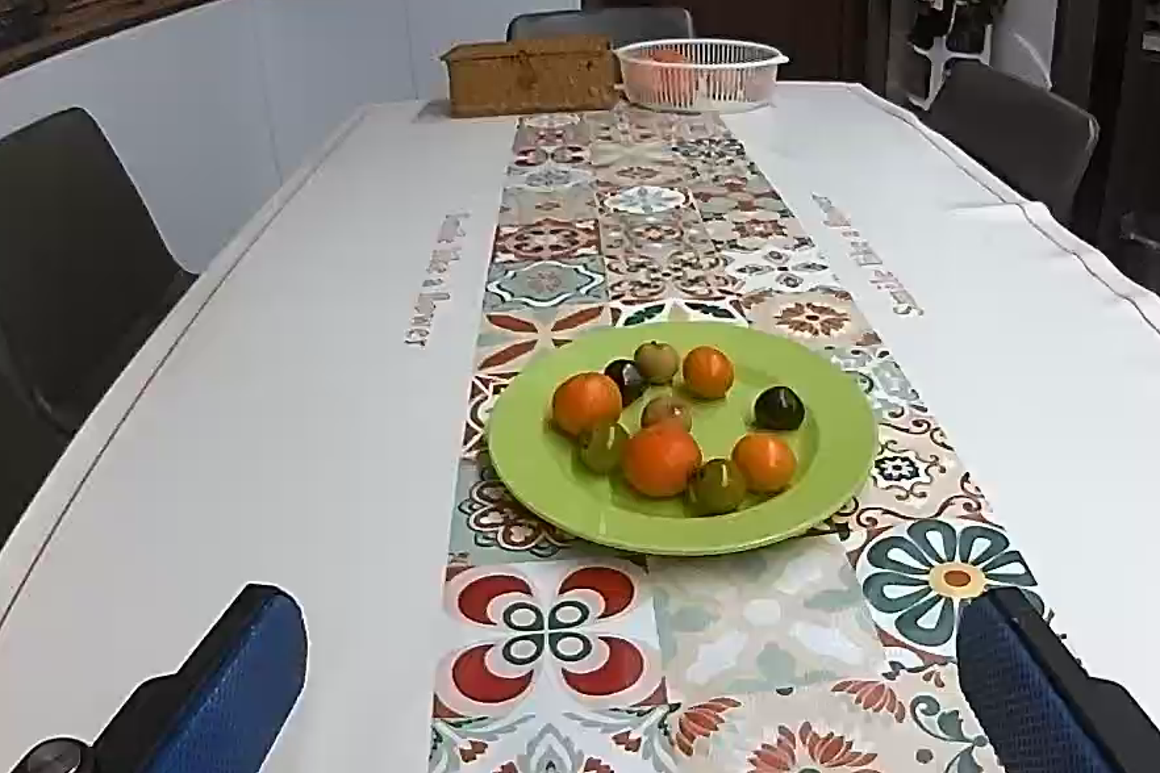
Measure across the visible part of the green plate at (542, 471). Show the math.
Real size: about 21.6 cm
Opposite edges: (487, 438), (875, 438)
Apparent size = 875 - 487 = 388 px
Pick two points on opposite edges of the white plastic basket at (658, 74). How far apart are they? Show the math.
Real size: about 23.5 cm
Opposite edges: (621, 75), (776, 75)
Apparent size = 776 - 621 = 155 px
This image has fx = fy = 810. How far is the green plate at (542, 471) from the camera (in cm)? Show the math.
Depth = focal length * real size / apparent size = 810 * 21.6 / 388 = 45.1 cm
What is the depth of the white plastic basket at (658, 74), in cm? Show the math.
Depth = focal length * real size / apparent size = 810 * 23.5 / 155 = 122.8 cm
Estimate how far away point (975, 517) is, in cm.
40.3
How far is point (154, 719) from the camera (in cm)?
7.5
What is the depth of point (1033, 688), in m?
0.088
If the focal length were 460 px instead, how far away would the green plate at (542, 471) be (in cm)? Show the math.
Depth = focal length * real size / apparent size = 460 * 21.6 / 388 = 25.6 cm
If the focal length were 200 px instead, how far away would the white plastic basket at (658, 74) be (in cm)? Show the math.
Depth = focal length * real size / apparent size = 200 * 23.5 / 155 = 30.3 cm
